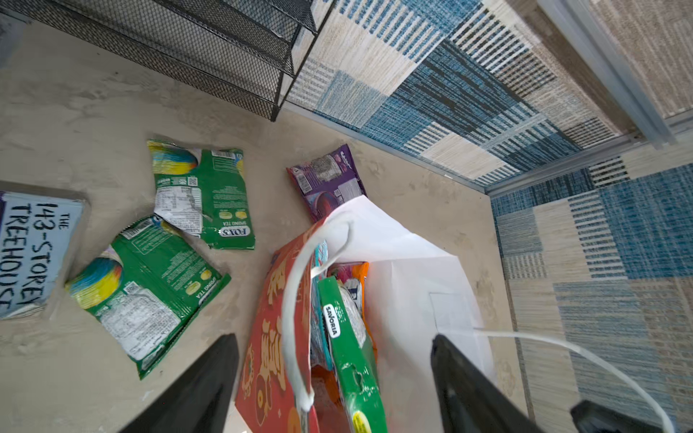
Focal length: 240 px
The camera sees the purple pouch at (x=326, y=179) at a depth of 47.9 centimeters.
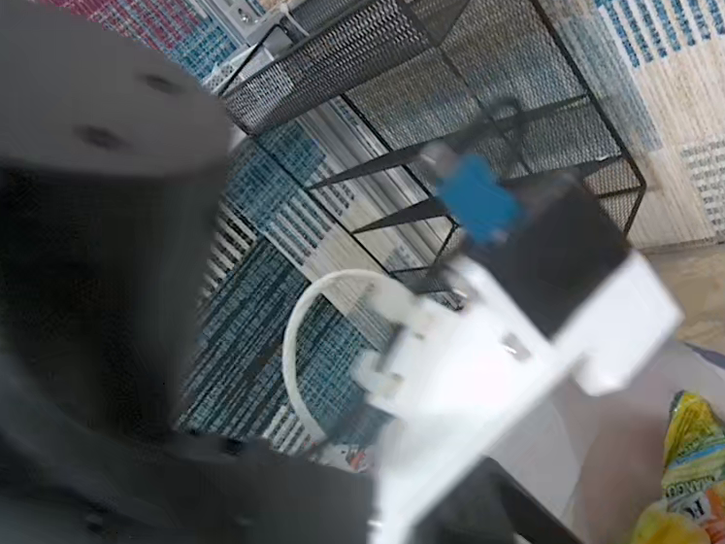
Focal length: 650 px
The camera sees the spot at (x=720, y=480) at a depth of 23.3 centimeters.
